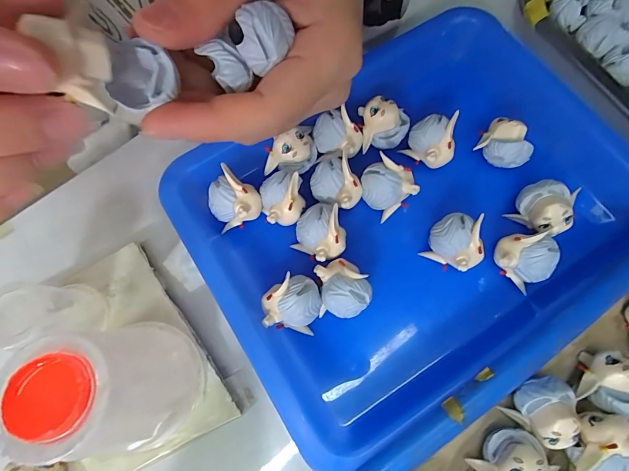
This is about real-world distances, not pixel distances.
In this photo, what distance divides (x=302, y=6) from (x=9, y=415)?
16.6 cm

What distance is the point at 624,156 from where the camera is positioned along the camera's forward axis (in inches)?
7.08

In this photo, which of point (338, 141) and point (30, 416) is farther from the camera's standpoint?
point (338, 141)

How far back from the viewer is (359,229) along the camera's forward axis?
0.200m

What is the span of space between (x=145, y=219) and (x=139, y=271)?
0.108 feet

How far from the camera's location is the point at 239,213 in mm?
184

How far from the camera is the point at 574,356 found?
0.172m

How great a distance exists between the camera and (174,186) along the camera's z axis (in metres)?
0.189

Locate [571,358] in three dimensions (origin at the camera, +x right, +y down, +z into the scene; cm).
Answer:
(12.7, 6.1, 17.2)

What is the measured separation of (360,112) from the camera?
0.210 metres

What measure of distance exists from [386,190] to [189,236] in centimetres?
10.2

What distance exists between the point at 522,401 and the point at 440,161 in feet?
0.401

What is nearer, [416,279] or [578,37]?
[416,279]

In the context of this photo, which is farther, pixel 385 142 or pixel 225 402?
pixel 385 142

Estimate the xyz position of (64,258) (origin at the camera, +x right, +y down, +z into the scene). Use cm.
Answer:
(-14.1, 1.3, 21.2)

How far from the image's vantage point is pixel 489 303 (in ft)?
0.604

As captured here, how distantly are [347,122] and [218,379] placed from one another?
14.7 centimetres

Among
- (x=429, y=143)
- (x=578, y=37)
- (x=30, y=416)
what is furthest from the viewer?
(x=578, y=37)

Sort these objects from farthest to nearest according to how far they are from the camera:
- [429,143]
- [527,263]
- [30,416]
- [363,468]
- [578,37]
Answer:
1. [578,37]
2. [429,143]
3. [527,263]
4. [363,468]
5. [30,416]

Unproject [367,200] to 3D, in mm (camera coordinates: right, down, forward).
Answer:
(29, -19, 196)

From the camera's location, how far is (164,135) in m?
0.124

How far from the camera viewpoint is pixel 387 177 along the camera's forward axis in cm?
18.3

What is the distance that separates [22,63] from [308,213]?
0.383ft
